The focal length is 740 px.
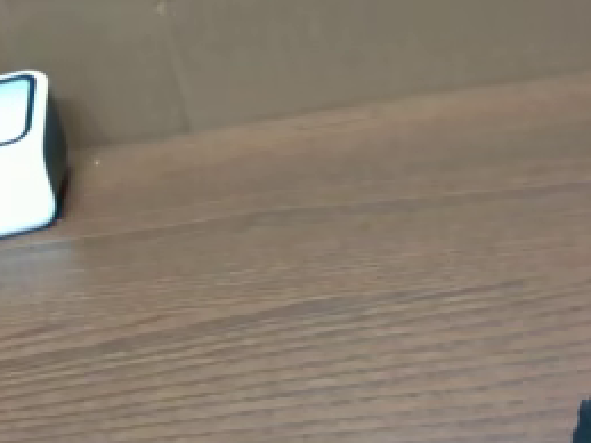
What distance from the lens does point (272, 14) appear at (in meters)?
0.59

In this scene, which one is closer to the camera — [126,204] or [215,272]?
[215,272]

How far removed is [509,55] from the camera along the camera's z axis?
0.59 m

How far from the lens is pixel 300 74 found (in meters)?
0.61

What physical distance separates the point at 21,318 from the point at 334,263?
19.3 centimetres

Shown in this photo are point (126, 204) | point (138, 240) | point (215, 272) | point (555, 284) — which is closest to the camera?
point (555, 284)

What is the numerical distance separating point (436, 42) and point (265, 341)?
0.31m

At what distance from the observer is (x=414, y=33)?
58.6 centimetres

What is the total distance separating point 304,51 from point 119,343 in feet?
0.98

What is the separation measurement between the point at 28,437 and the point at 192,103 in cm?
34.4

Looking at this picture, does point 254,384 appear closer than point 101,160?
Yes

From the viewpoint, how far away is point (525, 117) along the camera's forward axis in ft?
1.80

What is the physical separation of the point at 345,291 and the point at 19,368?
7.31 inches

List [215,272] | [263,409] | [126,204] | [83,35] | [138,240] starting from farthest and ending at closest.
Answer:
[83,35] > [126,204] > [138,240] > [215,272] > [263,409]

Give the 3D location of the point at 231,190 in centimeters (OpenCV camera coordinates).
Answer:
(-4.7, -2.3, 53.6)

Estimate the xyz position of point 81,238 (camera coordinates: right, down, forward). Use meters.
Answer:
(-0.153, 0.012, 0.517)

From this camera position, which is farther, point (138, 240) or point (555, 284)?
point (138, 240)

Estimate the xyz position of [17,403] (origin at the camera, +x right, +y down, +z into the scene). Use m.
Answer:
(-0.146, 0.095, 0.384)

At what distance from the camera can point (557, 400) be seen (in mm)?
327

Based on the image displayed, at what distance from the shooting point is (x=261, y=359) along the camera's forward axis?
1.245 feet

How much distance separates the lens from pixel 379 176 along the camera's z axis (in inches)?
20.19

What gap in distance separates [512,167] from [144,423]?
0.28m

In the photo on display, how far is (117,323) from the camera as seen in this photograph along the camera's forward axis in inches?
16.79
